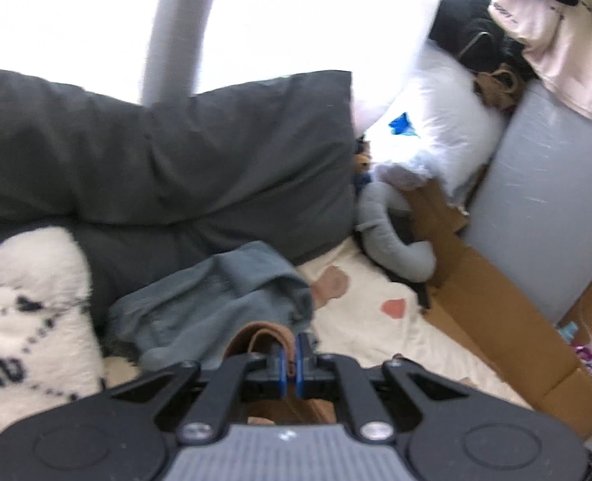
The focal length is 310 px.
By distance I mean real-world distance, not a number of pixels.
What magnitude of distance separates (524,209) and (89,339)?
0.985 metres

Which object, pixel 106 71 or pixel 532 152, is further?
pixel 532 152

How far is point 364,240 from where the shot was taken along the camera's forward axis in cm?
77.0

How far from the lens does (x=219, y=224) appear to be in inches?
21.88

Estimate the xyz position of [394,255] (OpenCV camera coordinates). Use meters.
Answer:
(0.250, 0.036, 0.748)

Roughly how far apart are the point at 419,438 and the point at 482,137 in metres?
0.872

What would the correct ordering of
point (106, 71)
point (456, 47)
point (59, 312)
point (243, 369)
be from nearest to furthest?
point (243, 369)
point (59, 312)
point (106, 71)
point (456, 47)

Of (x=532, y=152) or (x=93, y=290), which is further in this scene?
(x=532, y=152)

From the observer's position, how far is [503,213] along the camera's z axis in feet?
2.377

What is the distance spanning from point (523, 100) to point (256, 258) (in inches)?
32.98

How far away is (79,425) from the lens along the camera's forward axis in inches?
1.85

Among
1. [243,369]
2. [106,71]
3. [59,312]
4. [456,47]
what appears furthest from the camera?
[456,47]

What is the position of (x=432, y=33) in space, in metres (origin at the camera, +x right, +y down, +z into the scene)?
(0.396, -0.612, 0.679)

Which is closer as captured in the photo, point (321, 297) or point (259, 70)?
point (259, 70)

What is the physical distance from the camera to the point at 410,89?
77.5 centimetres

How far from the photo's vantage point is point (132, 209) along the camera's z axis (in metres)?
0.436

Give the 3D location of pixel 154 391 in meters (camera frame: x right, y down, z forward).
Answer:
(-0.041, 0.043, 0.075)

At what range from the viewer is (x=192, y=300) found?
0.480 meters

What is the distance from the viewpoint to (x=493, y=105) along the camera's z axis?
0.666 metres

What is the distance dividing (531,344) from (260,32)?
1.019 metres

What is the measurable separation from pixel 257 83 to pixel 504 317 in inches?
34.20

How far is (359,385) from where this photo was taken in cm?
7.7

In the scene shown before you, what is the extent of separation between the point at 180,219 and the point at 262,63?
14.11 inches
